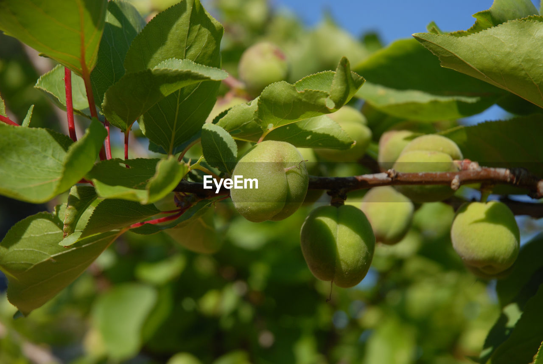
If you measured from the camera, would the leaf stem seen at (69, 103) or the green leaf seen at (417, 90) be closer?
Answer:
the leaf stem
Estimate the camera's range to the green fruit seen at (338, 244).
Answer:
about 0.258 m
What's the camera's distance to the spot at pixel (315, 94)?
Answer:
about 0.231 m
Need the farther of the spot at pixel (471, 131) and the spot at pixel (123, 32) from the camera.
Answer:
the spot at pixel (471, 131)
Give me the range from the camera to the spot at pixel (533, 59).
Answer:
about 0.244 m
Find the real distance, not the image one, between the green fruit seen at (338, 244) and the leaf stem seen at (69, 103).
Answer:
about 0.118 m
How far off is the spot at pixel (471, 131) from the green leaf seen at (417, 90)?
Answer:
about 0.042 m
